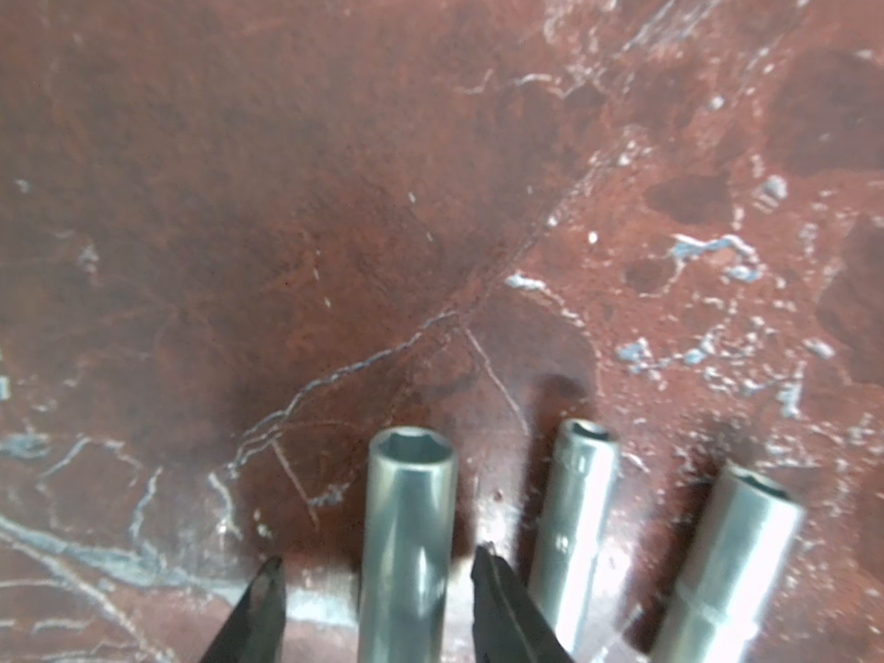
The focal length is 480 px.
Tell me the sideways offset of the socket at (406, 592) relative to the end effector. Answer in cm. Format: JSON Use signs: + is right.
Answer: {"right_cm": 0.4}
